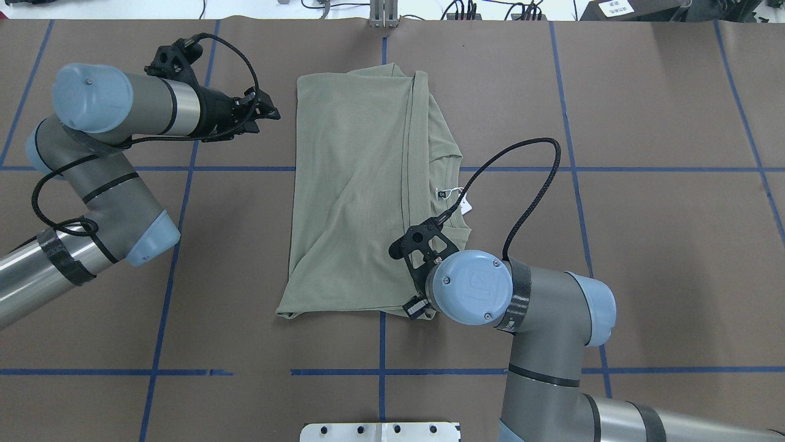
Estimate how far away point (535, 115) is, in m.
0.947
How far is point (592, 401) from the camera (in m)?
0.458
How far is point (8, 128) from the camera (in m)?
0.922
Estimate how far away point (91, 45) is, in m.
1.002
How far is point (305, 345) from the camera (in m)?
0.772
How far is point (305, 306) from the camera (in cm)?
77.6
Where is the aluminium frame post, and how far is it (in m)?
(382, 13), 0.992 m
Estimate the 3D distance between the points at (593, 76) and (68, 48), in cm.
122.1
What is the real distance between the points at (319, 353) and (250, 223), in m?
0.291
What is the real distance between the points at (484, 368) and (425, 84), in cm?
60.5
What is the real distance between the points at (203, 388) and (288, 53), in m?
0.732
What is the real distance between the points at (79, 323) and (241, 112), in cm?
50.1
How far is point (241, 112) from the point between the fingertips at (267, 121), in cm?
11.0
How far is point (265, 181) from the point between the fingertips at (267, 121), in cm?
15.5
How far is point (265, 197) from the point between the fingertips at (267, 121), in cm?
16.7
